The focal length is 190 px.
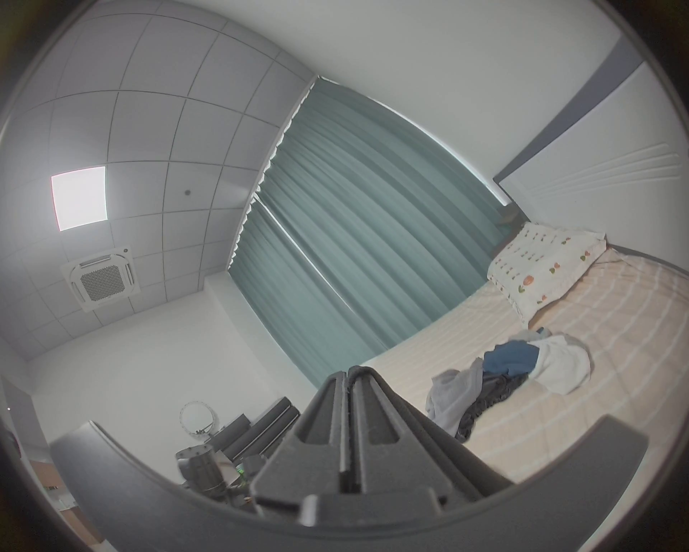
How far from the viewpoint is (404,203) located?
1.478 metres

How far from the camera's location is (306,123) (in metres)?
1.669

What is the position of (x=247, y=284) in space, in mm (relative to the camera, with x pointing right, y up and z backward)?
(-1623, -139, -2925)

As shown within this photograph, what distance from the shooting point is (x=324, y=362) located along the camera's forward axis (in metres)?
2.490

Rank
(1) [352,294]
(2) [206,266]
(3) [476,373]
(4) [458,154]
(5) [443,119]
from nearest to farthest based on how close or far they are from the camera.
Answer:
1. (3) [476,373]
2. (5) [443,119]
3. (4) [458,154]
4. (1) [352,294]
5. (2) [206,266]

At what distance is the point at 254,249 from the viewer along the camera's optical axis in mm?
2601

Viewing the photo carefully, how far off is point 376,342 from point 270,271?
1.703m

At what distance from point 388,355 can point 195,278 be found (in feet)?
10.442

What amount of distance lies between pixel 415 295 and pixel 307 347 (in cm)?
174.9

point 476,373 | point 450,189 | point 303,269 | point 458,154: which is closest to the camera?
point 476,373

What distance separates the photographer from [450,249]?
1.399 meters

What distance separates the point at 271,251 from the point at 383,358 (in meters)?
1.920

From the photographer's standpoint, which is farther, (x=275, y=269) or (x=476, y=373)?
(x=275, y=269)

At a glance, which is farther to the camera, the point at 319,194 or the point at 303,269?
the point at 303,269

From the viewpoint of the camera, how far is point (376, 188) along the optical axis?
155.4cm

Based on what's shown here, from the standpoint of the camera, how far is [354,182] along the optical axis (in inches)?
64.34

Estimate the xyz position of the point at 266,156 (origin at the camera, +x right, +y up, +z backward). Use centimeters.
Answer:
(-97.2, 149.2, -198.3)

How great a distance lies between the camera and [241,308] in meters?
2.924

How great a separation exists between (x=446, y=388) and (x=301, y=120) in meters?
2.534

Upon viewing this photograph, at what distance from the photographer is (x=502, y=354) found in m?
0.403

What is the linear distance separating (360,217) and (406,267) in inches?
24.97

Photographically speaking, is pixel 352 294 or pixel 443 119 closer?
pixel 443 119

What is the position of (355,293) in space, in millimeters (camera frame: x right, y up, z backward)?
(117, -180, -1945)
